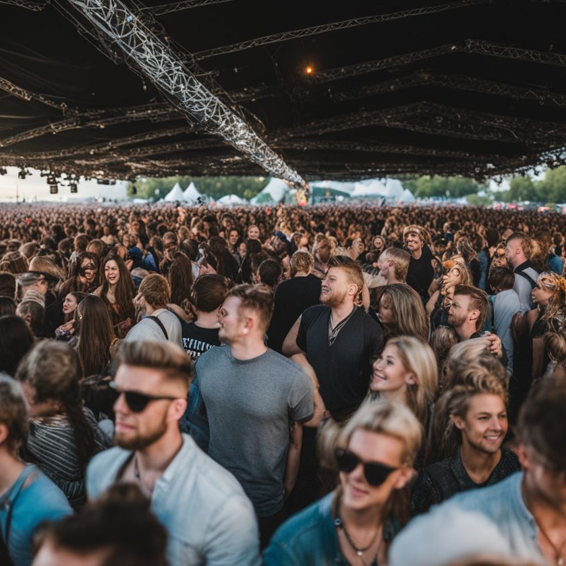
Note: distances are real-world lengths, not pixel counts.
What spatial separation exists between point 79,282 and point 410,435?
4.72 m

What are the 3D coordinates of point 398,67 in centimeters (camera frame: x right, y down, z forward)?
(231, -431, 1101)

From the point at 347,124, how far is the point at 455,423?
14282 millimetres

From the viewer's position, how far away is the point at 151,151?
68.0ft

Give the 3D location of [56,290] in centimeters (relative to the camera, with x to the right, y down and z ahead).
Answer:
(-234, 8, 571)

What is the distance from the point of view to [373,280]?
228 inches

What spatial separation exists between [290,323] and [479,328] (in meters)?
1.64

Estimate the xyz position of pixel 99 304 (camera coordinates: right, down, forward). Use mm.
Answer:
(-1257, 149, 3790)

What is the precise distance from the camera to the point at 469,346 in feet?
9.90

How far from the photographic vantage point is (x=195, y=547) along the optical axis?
166 cm

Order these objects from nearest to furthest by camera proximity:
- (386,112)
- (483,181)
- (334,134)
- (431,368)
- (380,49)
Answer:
(431,368)
(380,49)
(386,112)
(334,134)
(483,181)

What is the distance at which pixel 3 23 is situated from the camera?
25.3ft

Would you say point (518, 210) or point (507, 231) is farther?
point (518, 210)

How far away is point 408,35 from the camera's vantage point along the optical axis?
29.8 feet

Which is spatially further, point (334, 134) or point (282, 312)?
point (334, 134)

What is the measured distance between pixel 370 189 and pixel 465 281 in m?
60.3

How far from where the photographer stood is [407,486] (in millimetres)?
1974

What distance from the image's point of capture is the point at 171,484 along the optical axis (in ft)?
5.72

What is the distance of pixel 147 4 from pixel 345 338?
6.07 metres

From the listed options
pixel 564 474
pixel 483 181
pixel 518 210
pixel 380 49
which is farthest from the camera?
pixel 518 210

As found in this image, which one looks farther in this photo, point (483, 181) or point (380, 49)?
point (483, 181)

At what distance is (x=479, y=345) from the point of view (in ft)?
9.84

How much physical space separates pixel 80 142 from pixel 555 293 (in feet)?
59.5
